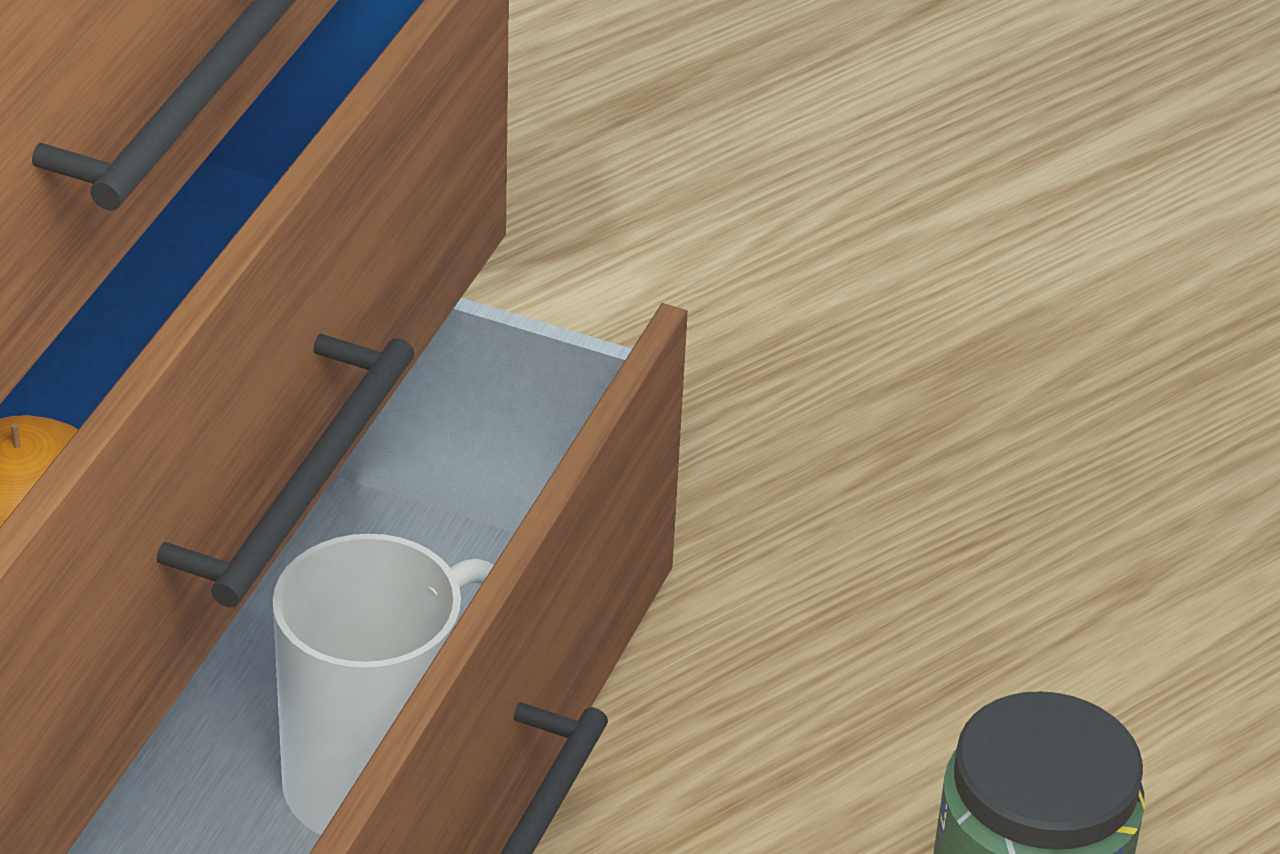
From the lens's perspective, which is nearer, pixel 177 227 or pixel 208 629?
pixel 208 629

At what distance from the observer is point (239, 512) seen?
4.155 ft

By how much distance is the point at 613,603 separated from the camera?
4.843 feet

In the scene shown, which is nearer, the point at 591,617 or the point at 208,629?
the point at 208,629

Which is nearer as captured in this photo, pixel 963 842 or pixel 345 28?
pixel 963 842

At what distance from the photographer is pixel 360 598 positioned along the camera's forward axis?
4.693ft

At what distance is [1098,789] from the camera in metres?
1.30

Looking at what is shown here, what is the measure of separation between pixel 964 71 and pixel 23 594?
2.874 ft

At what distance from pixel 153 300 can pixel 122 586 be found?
26.6 cm

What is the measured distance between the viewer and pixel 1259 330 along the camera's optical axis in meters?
1.71

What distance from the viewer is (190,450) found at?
1205 millimetres

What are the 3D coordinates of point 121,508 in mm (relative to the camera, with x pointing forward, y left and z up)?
(1163, 176, -28)

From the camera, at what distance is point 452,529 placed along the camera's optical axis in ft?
5.14

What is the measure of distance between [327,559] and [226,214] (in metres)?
0.17

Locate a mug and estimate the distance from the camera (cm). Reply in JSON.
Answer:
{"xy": [362, 623], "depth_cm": 144.1}

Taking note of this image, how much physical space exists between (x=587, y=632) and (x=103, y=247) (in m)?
0.35

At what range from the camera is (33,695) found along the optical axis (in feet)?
3.73

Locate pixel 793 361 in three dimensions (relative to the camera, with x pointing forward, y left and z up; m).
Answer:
(1.679, -0.075, 0.032)
